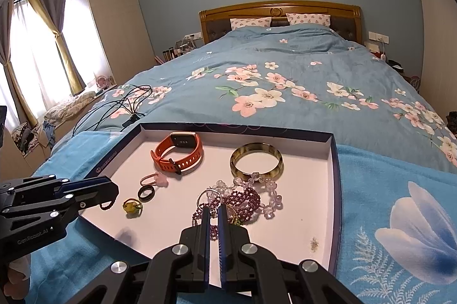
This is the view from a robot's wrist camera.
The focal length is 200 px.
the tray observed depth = 159mm
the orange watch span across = 66mm
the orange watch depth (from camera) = 273mm
